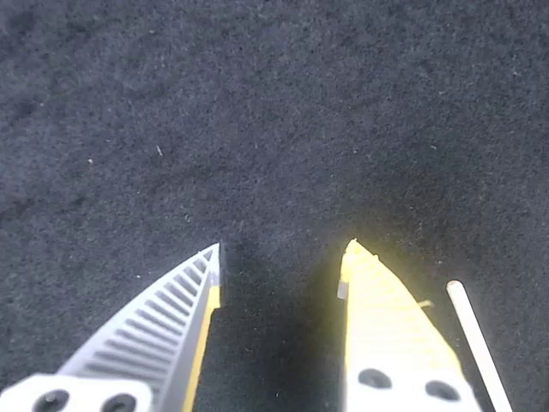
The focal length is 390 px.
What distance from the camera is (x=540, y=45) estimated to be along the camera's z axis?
0.145 m

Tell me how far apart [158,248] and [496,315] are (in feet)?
0.436

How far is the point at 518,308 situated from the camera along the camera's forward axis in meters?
0.156

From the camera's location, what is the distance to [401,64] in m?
0.138

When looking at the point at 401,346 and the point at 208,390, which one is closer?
the point at 401,346

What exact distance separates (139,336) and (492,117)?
0.141 m

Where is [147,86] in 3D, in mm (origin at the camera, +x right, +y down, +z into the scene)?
(-37, -37, 125)

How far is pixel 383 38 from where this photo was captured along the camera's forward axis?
0.445 ft

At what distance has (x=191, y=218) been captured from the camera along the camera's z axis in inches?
5.20

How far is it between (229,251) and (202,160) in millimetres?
33

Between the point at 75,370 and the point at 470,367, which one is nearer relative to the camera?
the point at 75,370

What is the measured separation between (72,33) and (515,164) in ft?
0.531

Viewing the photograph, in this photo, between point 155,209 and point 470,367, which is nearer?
point 155,209

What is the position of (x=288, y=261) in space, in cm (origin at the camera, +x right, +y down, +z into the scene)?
(0.8, 2.1, 13.9)

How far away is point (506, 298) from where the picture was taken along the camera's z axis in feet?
0.508

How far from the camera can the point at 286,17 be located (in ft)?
0.425

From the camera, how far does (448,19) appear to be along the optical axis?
138 millimetres
